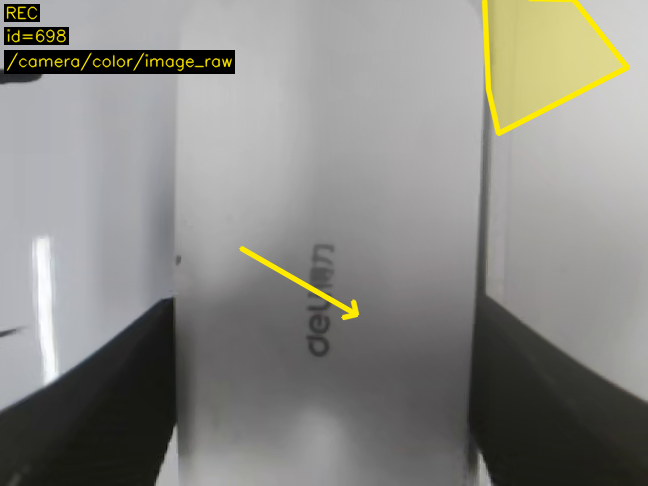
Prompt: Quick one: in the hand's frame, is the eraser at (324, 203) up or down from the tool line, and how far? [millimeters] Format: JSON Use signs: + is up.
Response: {"up_mm": 37}

